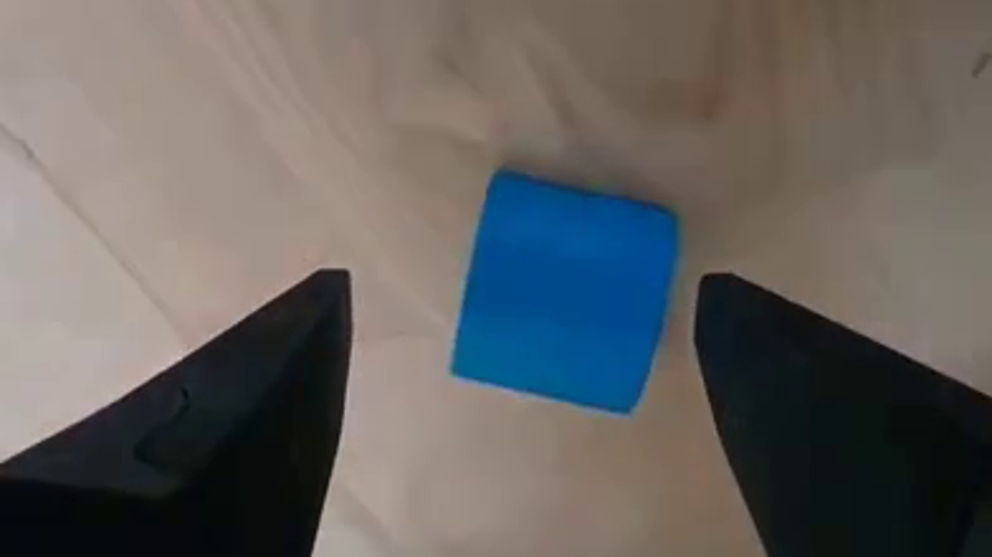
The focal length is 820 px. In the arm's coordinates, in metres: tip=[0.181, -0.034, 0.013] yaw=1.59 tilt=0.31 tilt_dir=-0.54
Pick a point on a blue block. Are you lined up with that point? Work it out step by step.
Blue block: pixel (565, 289)
Going straight down, the gripper lands at: (533, 278)
Gap right in the image ≈ 0.004 m
Gap up in the image ≈ -0.001 m
Image right, in the arm's axes = (cos(yaw), sin(yaw)) = (cos(1.59), sin(1.59)) = (-0.019, 1.000)
Image up, in the arm's axes = (-sin(yaw), cos(yaw)) = (-1.000, -0.019)
Move = gap right × image right + gap up × image up = 0.004 × (-0.019, 1.000) + (-0.001) × (-1.000, -0.019) = (0.001, 0.004) m
Target = tip + move = (0.181, -0.034) + (0.001, 0.004) = (0.182, -0.030) m
Distance to move = √(0.001² + 0.004²) = 0.004 m
Lined up (within 0.02 m)? 0.004 < 0.02, so yes
